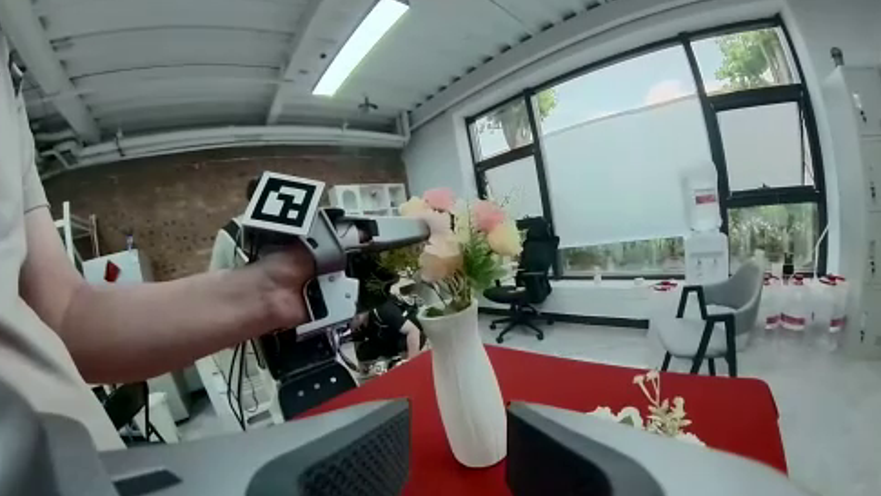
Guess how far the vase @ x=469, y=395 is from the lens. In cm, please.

About 32.0 cm from the camera.

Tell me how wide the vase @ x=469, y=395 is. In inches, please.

About 3.2 in, judging by the image.

